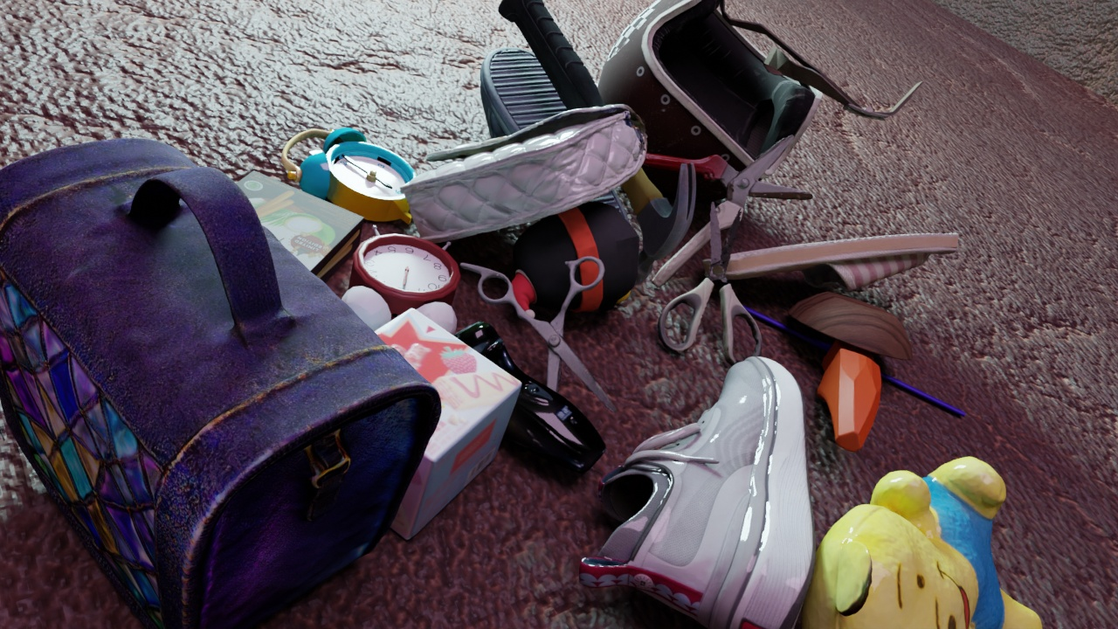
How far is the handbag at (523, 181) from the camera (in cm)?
68.6
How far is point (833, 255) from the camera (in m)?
0.782
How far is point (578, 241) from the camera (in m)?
0.630
